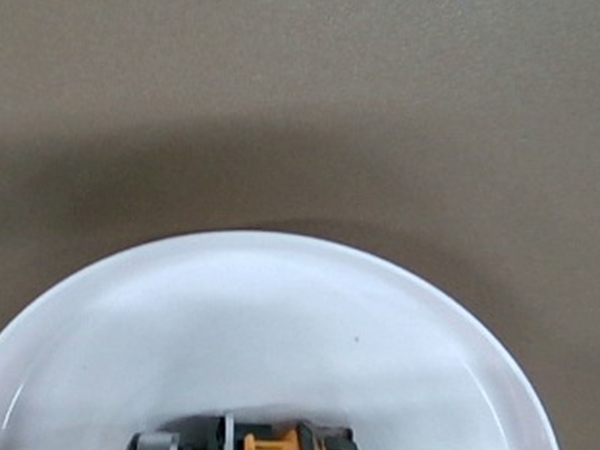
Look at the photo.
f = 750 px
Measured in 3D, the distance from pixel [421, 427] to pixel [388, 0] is 4.8 in.
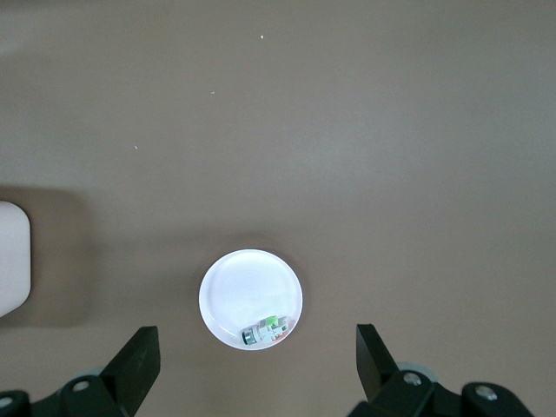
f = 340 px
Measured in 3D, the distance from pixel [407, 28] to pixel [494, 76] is 6.8 in.
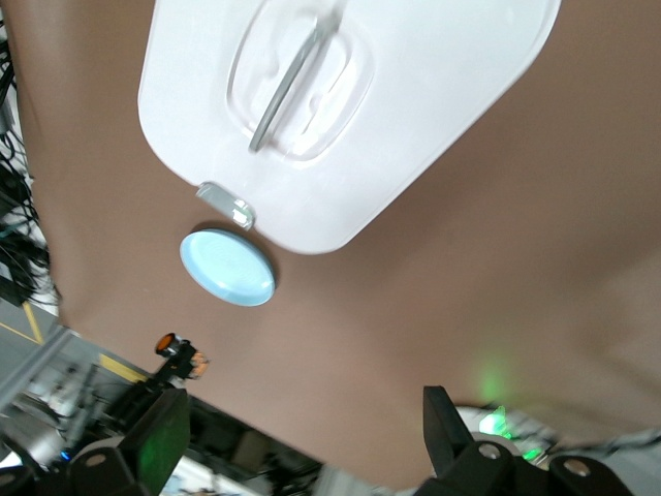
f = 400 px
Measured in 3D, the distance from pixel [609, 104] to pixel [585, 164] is 2.6 in.
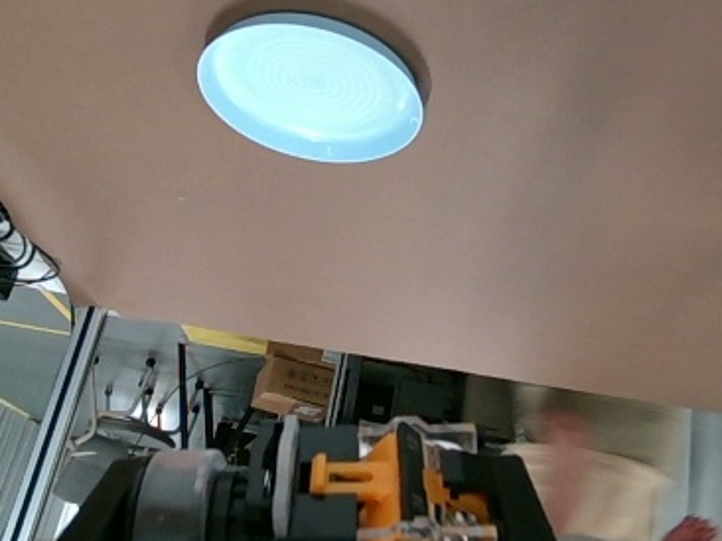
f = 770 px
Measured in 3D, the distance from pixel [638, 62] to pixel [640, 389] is 31.6 in.
